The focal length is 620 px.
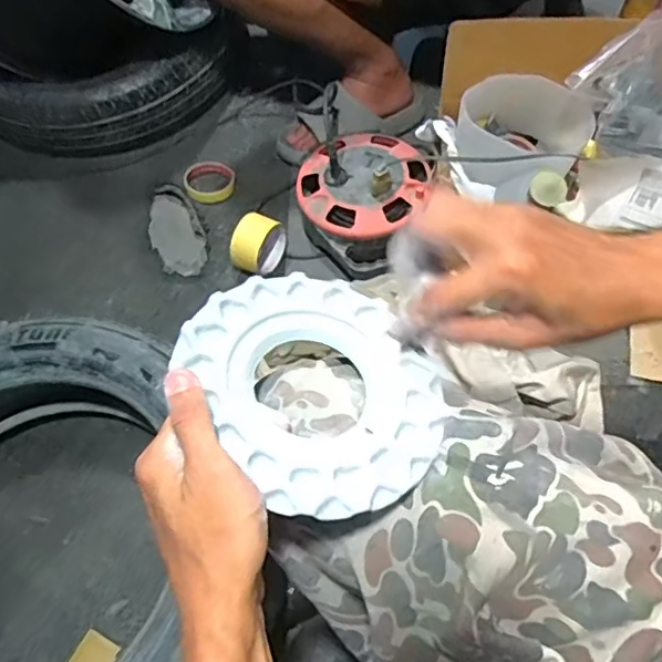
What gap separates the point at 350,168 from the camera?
3.097ft

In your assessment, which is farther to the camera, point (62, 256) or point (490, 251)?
point (62, 256)

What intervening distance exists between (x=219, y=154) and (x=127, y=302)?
0.368 m

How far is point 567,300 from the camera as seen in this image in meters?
0.347

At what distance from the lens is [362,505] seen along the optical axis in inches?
13.09

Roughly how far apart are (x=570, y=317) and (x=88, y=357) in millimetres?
556

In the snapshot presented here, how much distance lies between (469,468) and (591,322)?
0.364 feet

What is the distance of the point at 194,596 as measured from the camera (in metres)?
0.286

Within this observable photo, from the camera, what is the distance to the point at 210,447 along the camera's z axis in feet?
1.016

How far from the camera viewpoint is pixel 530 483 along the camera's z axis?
1.218ft

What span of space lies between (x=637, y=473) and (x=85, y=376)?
1.901ft

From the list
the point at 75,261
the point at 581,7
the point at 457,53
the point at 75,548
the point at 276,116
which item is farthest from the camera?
the point at 581,7

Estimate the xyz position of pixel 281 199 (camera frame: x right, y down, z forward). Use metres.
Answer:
(-0.085, -0.228, 1.072)

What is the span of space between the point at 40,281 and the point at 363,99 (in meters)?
0.622

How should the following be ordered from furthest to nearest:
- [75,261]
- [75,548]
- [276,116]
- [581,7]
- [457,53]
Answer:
1. [581,7]
2. [276,116]
3. [75,261]
4. [457,53]
5. [75,548]

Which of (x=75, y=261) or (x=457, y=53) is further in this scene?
(x=75, y=261)

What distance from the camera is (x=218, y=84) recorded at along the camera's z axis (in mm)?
1130

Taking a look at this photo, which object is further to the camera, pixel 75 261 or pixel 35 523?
pixel 75 261

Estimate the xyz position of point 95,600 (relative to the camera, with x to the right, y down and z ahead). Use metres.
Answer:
(-0.284, 0.326, 0.746)

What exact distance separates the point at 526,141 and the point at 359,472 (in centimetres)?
75.7

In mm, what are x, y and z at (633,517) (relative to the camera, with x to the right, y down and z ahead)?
(183, 113, 374)

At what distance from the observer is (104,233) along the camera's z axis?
1077 mm

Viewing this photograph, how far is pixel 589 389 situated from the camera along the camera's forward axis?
0.813 m
